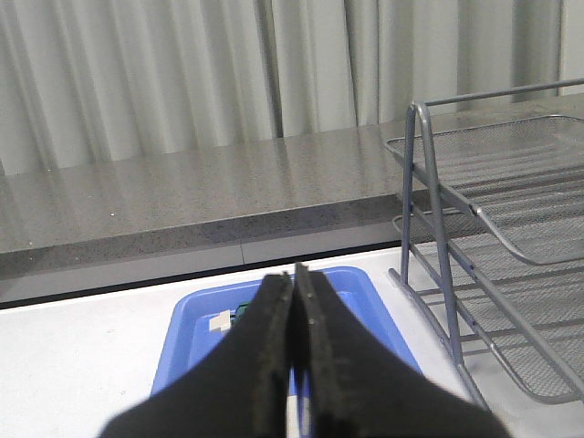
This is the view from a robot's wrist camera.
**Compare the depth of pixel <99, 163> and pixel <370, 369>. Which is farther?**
pixel <99, 163>

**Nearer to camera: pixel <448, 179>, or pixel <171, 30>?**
pixel <448, 179>

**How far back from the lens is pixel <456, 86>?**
about 4.2 ft

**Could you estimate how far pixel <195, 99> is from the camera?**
about 4.2 ft

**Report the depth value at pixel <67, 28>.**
about 3.9 ft

